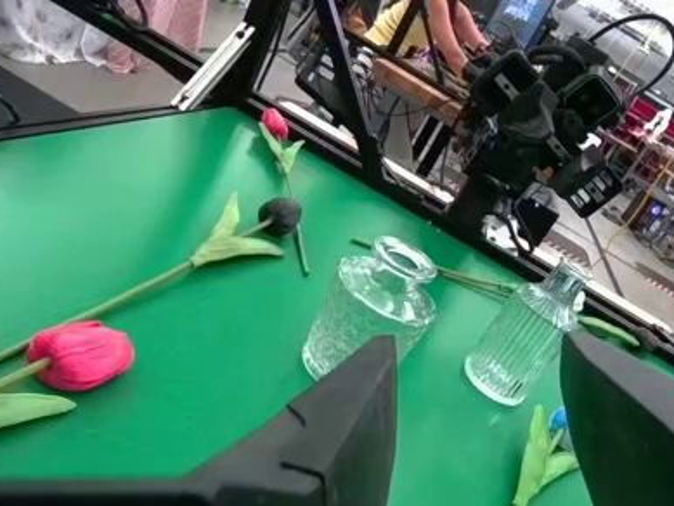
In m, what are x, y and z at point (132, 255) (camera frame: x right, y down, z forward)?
(-0.140, 0.002, 0.414)

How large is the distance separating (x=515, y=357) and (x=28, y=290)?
338 mm

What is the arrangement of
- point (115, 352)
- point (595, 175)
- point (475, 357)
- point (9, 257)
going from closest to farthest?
point (115, 352) → point (9, 257) → point (475, 357) → point (595, 175)

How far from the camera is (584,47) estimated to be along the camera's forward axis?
1.962ft

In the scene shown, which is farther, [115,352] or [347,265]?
[347,265]

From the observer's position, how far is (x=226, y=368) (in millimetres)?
356

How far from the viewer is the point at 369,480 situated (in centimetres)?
8.3

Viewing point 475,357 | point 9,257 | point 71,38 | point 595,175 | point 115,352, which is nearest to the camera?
point 115,352

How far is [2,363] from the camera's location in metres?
0.296

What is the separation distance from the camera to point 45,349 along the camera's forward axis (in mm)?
290

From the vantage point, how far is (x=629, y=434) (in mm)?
72

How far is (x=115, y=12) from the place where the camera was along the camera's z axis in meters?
0.830

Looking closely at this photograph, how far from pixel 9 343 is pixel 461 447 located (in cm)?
27.8

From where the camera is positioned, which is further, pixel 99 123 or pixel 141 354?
pixel 99 123

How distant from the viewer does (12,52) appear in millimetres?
2721

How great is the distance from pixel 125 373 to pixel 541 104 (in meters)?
0.447

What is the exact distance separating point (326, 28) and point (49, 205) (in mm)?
436

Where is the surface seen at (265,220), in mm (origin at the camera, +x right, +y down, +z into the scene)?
(-63, -29, 531)

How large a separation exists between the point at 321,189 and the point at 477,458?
392mm

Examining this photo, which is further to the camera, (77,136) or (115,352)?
(77,136)

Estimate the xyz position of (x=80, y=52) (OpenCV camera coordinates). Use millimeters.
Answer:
(-1265, -1001, 3025)

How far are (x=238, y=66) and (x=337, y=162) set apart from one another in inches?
6.95

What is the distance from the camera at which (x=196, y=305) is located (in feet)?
1.300
